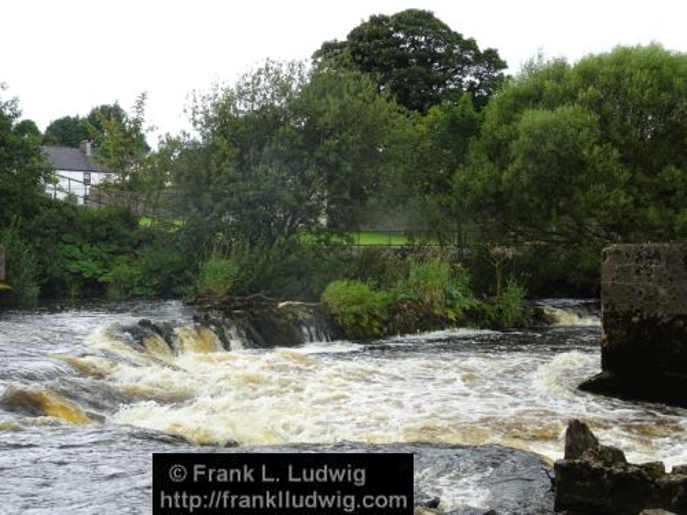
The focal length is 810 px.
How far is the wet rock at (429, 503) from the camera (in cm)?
637.1
